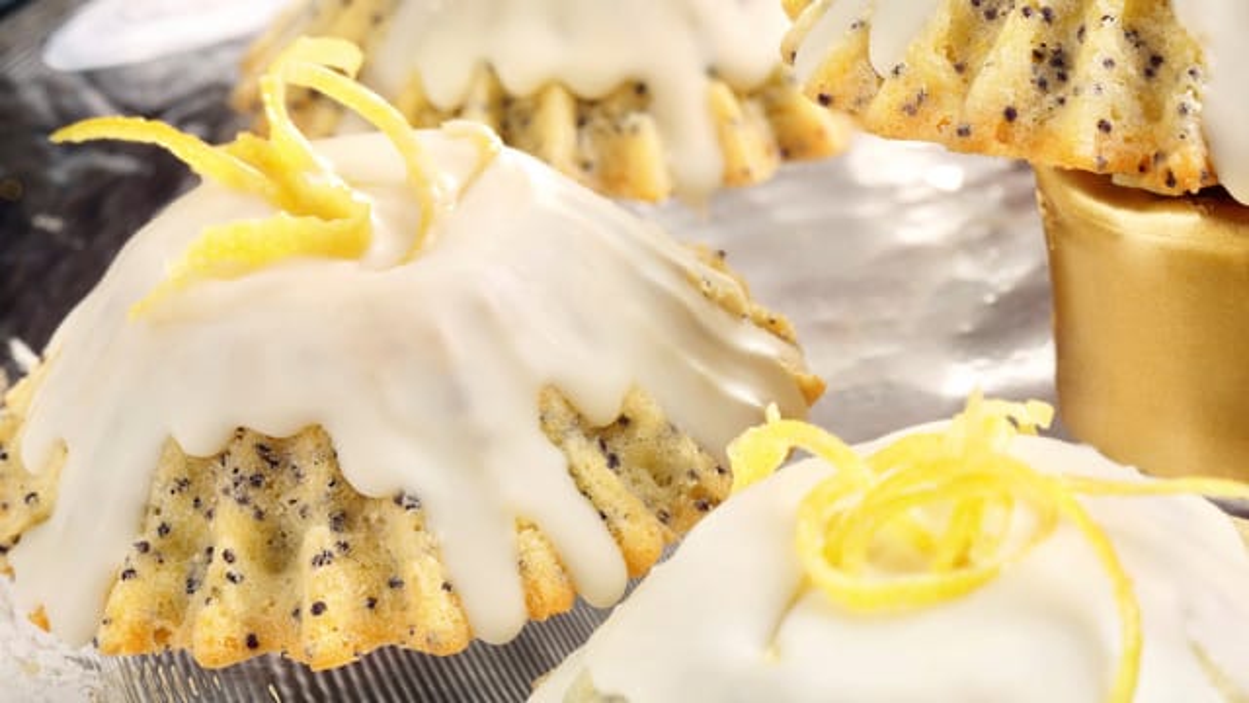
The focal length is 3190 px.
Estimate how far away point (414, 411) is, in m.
0.305
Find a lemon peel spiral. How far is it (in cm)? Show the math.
Pixel: (285, 174)
Opposite edges: (55, 139), (492, 135)
Size in pixels = √((492 - 55)² + (139 - 135)²) = 437 px
Actual size ≈ 4.3 cm
Depth = focal length × actual size / size in pixels = 3190 × 4.3 / 437 = 31.4 cm
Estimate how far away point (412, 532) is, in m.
0.303
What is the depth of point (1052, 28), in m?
0.300
